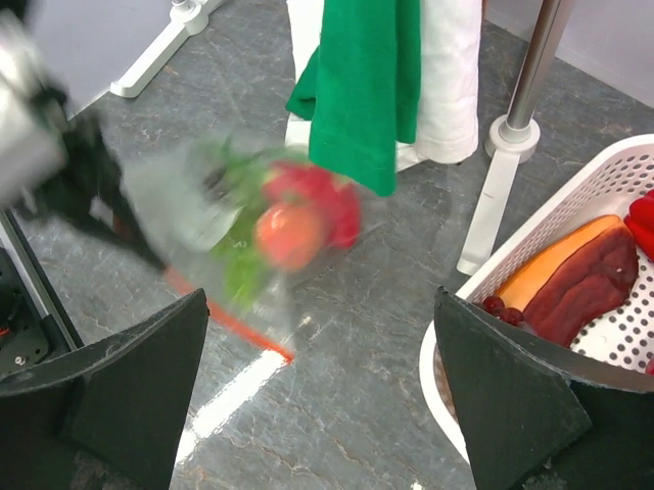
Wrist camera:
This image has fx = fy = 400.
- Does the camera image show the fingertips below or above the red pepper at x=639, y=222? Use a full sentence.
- The fingertips appear below the red pepper at x=639, y=222 in the camera image.
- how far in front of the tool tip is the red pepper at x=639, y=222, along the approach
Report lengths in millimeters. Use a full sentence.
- Along the tool axis, the red pepper at x=639, y=222 sits beyond the tool tip by 190 mm.
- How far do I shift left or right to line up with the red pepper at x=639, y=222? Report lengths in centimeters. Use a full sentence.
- The sideways correction needed to align the end effector with the red pepper at x=639, y=222 is 31.6 cm to the right.
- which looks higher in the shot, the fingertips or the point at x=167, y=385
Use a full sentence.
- The fingertips are higher in the shot.
